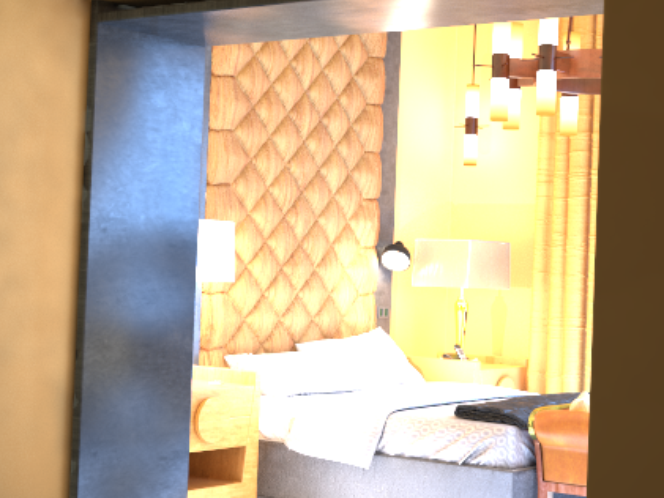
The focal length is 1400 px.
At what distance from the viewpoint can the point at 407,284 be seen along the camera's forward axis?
9.08m

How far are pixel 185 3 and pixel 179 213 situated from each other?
3.22ft

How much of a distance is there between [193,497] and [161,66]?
83.3 inches

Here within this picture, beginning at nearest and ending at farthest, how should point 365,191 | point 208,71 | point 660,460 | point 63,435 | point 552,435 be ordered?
1. point 660,460
2. point 63,435
3. point 552,435
4. point 208,71
5. point 365,191

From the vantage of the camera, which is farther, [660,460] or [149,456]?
[149,456]

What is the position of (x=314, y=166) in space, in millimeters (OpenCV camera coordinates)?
(-97, -482, 8180)

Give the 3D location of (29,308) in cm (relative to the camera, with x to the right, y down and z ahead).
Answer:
(-109, 21, 520)

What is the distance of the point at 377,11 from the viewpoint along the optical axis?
190 inches

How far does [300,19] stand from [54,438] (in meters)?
1.80

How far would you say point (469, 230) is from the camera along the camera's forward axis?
934 cm

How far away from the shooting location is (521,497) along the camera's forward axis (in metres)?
6.27

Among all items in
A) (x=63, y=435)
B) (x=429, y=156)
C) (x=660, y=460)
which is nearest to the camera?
(x=660, y=460)

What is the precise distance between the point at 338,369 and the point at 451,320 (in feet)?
6.19

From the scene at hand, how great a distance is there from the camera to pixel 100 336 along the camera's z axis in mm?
5408

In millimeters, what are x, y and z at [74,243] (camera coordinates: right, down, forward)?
(-959, -21, 5356)

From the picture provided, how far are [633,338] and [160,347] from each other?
2.74 meters

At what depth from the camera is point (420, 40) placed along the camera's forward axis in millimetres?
9130

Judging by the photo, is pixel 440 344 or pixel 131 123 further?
pixel 440 344

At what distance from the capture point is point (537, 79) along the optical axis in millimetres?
6595

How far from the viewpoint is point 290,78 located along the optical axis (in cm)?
799

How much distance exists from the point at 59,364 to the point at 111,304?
31 centimetres

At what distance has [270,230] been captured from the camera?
7898 mm

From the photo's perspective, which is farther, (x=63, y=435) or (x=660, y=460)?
(x=63, y=435)
